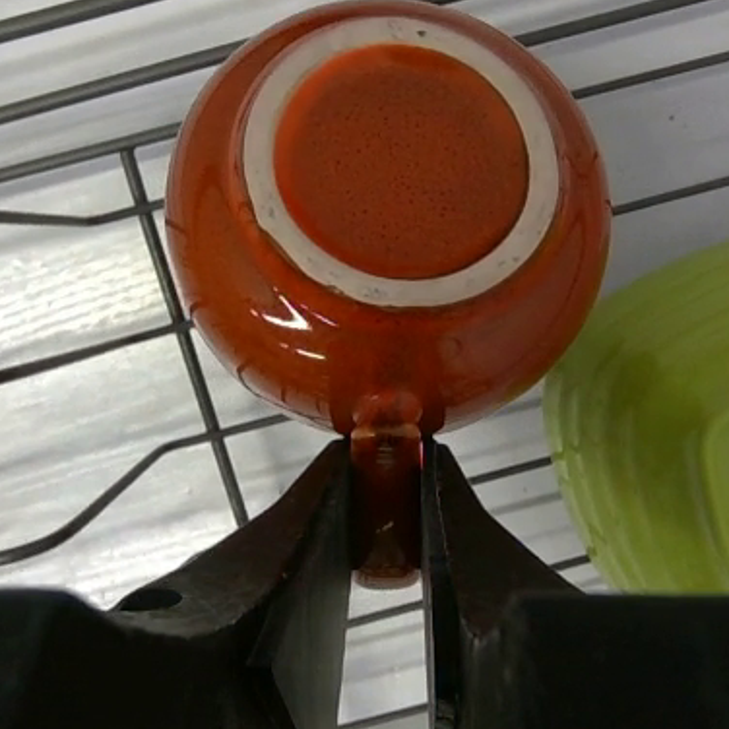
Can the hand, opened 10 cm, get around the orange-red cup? yep
